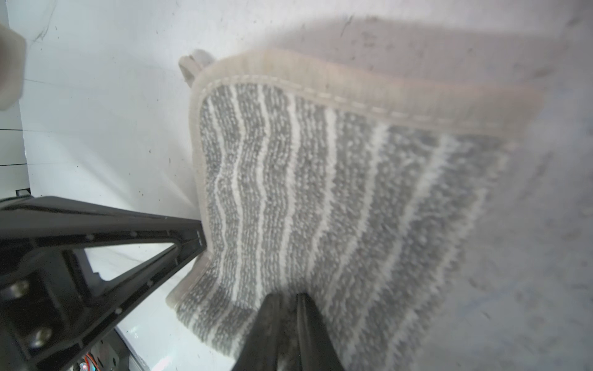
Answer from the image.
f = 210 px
What's the range from the camera to the dishcloth seen at <321, 192>? I need it in cm. Digits only.
Answer:
8.2
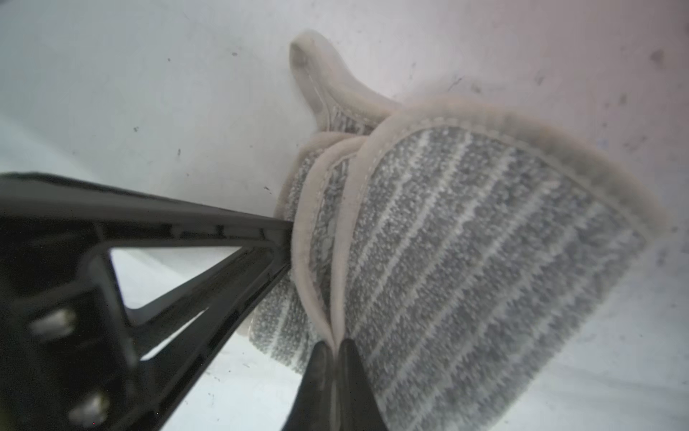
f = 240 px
What's the range from the camera to the spot at pixel <211, 17>? I need it in cm. Digits only.
Answer:
10.0
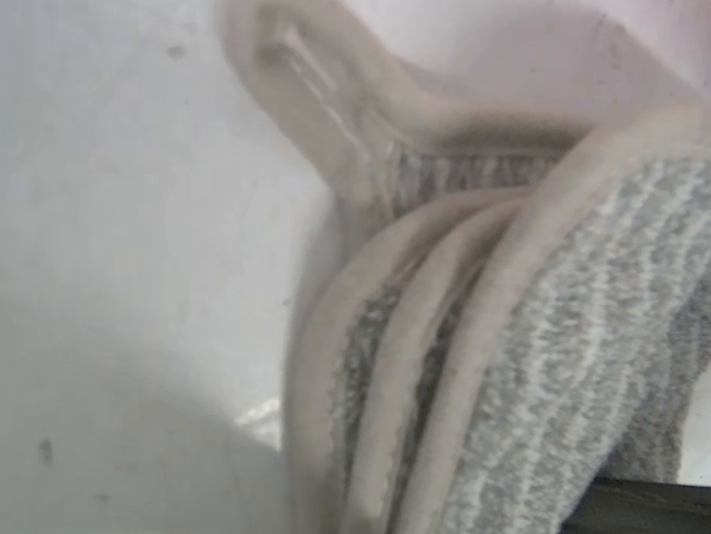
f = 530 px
What's the range from the camera to the dishcloth seen at <623, 327>? I need it in cm. Digits only.
Answer:
10.6
